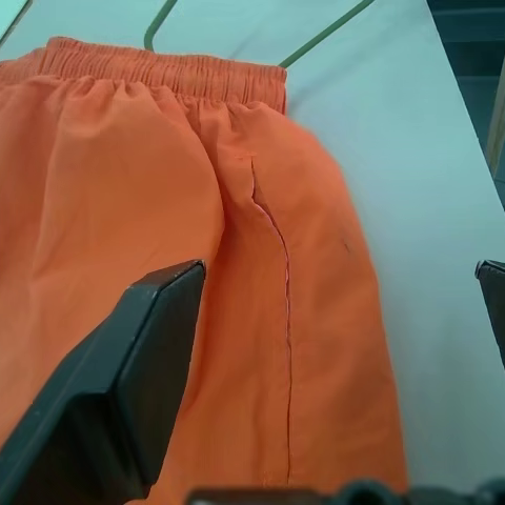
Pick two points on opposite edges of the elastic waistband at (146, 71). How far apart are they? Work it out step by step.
True size: about 13.6 cm
Edge pixels: (22, 57), (285, 87)
Size in pixels = sqrt((285 - 22)^2 + (87 - 57)^2) = 265 px
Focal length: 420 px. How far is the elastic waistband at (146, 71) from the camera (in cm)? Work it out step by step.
Distance = focal length * true size / size in pixels = 420 * 13.6 / 265 = 21.6 cm
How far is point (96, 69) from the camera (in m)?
0.199
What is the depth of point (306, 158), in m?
0.168
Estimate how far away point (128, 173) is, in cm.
16.5
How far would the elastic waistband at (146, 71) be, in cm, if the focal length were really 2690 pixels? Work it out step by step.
Distance = focal length * true size / size in pixels = 2690 * 13.6 / 265 = 138.1 cm
